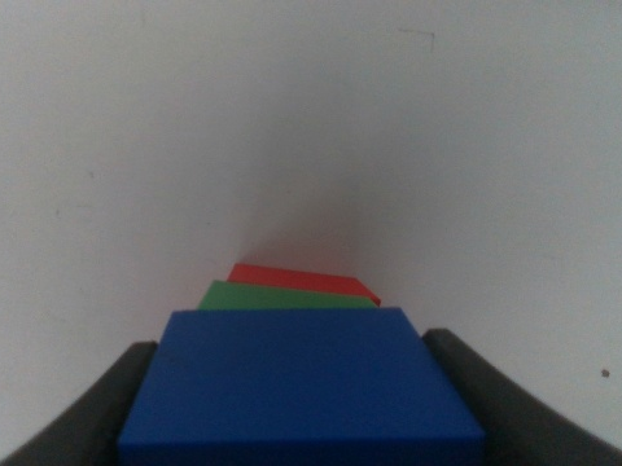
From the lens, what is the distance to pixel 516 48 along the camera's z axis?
0.237 m

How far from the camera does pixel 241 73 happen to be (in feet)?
0.758

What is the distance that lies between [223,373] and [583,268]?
18.4 centimetres

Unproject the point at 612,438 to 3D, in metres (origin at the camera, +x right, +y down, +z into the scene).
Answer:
(0.122, 0.083, 0.243)

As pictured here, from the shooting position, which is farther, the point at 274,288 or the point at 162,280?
the point at 162,280

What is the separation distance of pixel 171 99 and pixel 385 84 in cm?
8.5

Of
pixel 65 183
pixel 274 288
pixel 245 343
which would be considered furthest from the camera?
pixel 65 183

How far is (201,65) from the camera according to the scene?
0.230 meters

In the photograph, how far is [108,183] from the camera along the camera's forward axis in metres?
0.229

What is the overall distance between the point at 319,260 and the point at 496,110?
9.2cm

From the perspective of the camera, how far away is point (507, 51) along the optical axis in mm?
237

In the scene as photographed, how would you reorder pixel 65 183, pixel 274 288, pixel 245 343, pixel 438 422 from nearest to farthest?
pixel 438 422 < pixel 245 343 < pixel 274 288 < pixel 65 183

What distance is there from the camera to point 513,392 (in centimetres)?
9.1

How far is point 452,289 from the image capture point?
0.238 metres

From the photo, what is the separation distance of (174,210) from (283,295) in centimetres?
6.3

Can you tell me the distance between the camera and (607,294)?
0.793 feet

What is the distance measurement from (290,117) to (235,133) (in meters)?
0.023

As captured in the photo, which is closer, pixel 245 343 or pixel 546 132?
pixel 245 343

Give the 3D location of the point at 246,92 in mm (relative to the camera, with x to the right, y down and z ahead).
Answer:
(-25, -56, 231)

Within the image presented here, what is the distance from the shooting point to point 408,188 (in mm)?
236

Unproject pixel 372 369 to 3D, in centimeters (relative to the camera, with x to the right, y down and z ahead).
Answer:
(1.2, 2.6, 11.1)

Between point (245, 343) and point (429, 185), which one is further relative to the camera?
point (429, 185)

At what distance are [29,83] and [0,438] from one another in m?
0.142
